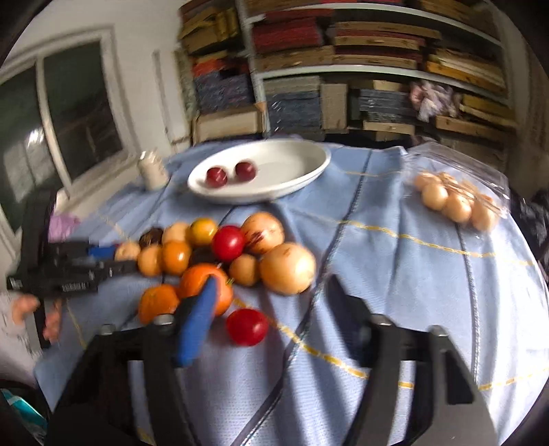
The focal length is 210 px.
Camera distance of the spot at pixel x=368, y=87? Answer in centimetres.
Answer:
105.9 cm.
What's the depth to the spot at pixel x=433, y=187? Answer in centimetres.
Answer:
22.9 cm.
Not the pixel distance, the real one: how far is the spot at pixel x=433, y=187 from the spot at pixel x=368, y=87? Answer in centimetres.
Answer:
125.3 cm.
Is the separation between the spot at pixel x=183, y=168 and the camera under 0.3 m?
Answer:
No.
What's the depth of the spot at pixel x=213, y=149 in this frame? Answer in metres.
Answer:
0.659 m.
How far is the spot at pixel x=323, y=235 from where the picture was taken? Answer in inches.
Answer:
9.2 in.
